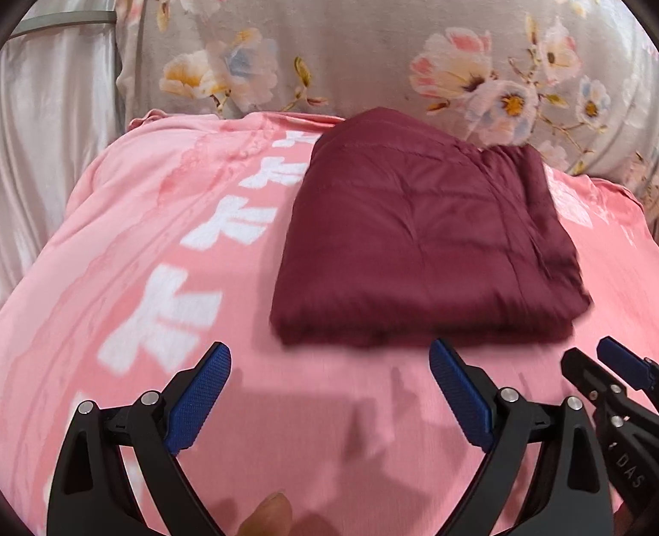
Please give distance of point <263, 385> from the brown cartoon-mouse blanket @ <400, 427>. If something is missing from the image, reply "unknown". unknown
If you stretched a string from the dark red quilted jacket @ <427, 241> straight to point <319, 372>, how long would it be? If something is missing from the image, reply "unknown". Measured in 3D, the distance from the dark red quilted jacket @ <427, 241> to point <319, 372> is 10.4 centimetres.
